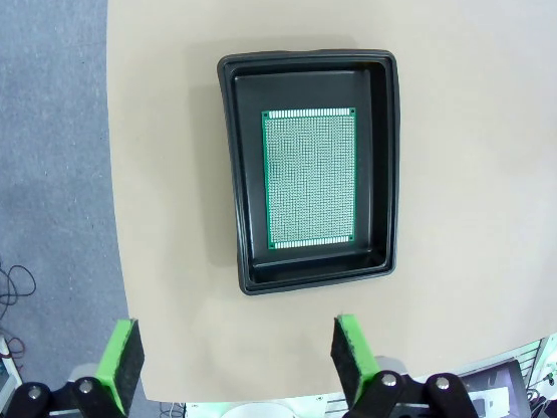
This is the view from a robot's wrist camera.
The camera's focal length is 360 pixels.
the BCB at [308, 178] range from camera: 30.0 cm
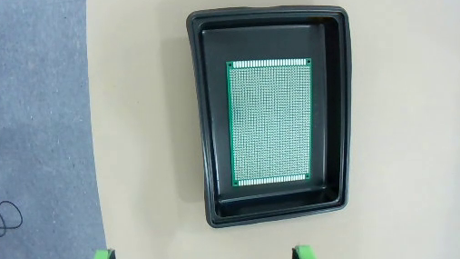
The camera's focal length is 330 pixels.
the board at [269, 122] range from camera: 30.0 cm
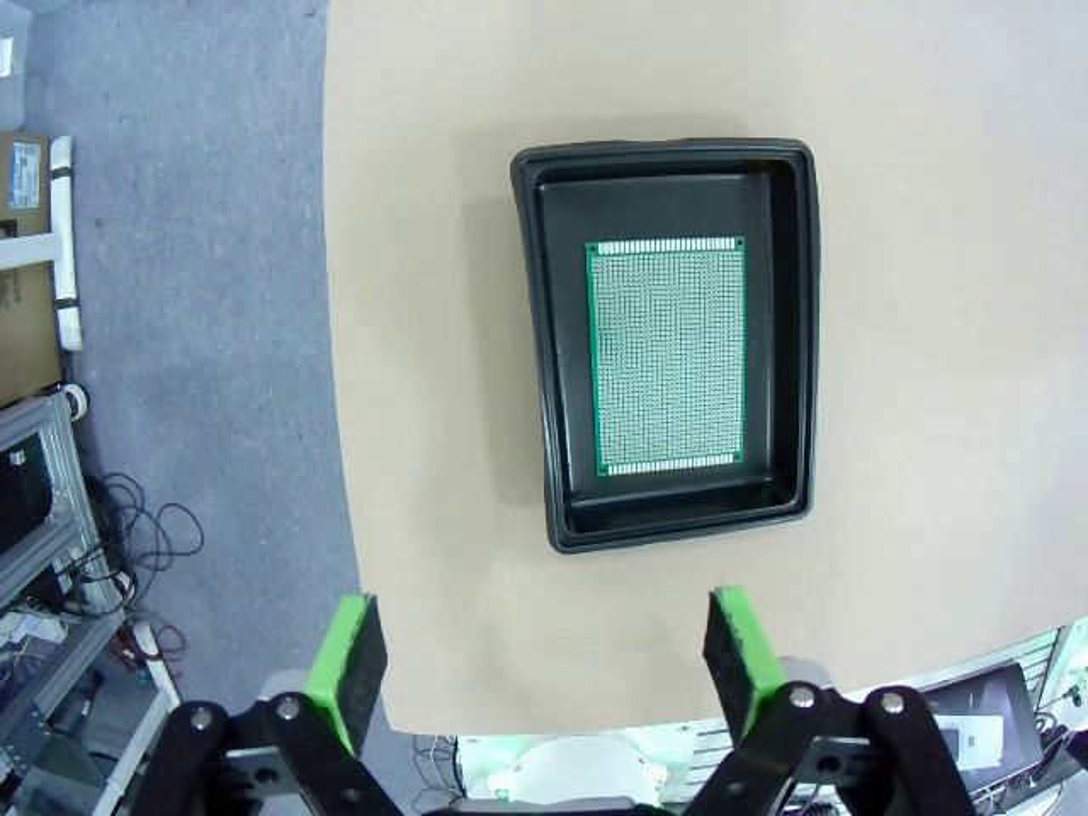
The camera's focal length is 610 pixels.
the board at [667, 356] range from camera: 30.0 cm
